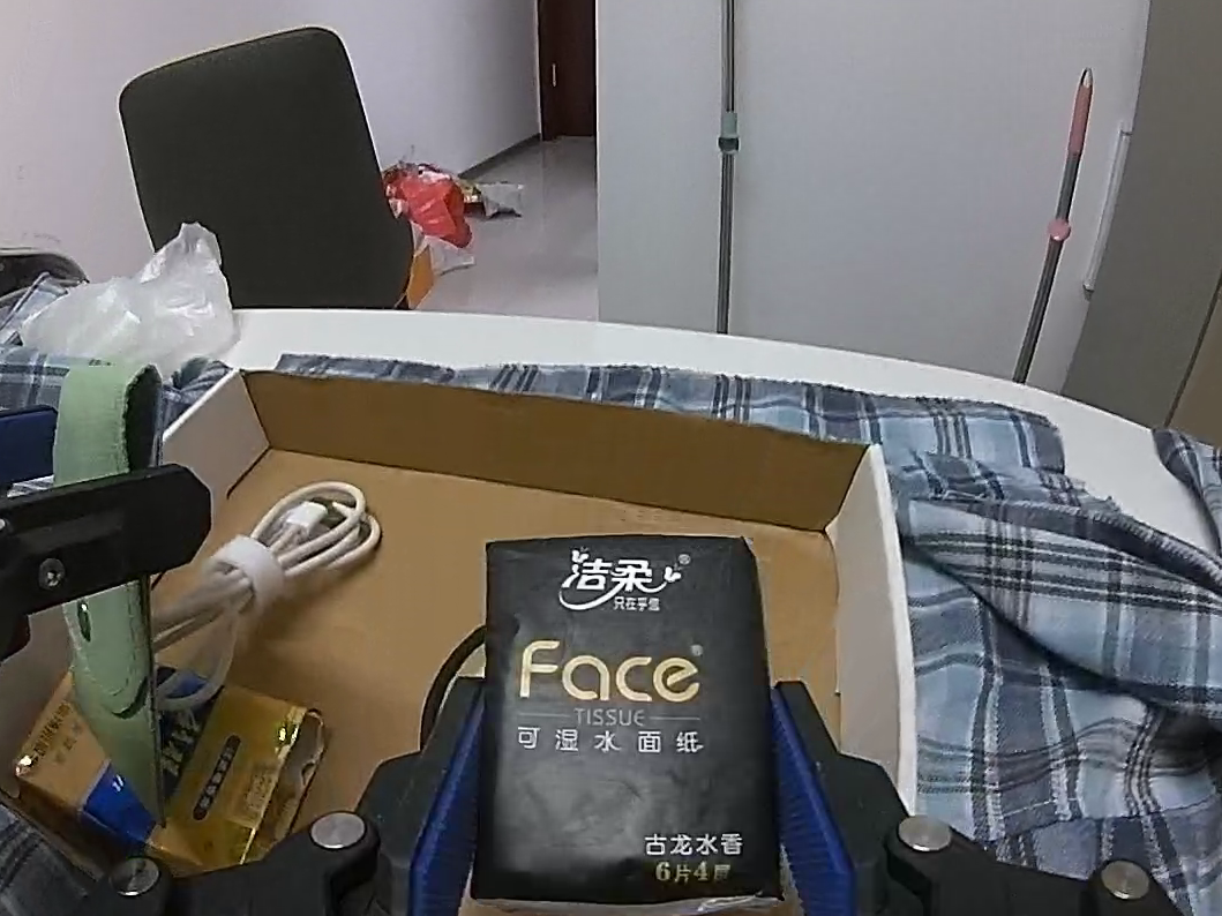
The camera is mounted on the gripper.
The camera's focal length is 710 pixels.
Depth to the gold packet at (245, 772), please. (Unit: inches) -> 5.9 in.
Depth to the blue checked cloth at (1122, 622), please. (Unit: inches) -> 7.1 in.
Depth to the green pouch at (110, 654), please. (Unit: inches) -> 4.5 in.
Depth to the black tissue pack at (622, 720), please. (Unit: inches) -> 4.2 in.
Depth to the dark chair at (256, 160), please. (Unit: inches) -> 31.8 in.
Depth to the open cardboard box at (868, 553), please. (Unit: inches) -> 7.6 in.
